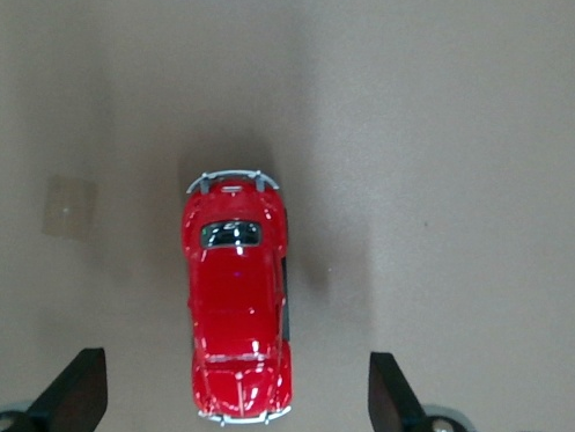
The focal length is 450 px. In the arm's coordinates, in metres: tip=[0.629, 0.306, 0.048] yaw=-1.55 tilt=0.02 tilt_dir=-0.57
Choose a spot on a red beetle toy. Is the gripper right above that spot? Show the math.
Red beetle toy: pixel (236, 300)
Going straight down, the gripper lands at: (243, 346)
Error right in the picture ≈ -0.003 m
Error up in the picture ≈ 0.019 m
Picture right, in the arm's axes = (cos(yaw), sin(yaw)) = (cos(-1.55), sin(-1.55)) = (0.021, -1.000)
Picture up, in the arm's axes = (-sin(yaw), cos(yaw)) = (1.000, 0.021)
Move = error right · picture right + error up · picture up = -0.003 · (0.021, -1.000) + 0.019 · (1.000, 0.021) = (0.019, 0.003) m
Goal = tip + move = (0.629, 0.306) + (0.019, 0.003) = (0.648, 0.309) m
Length of the move = √(0.019² + 0.003²) = 0.019 m
Lined up (within 0.02 m)? 0.019 < 0.02, so yes
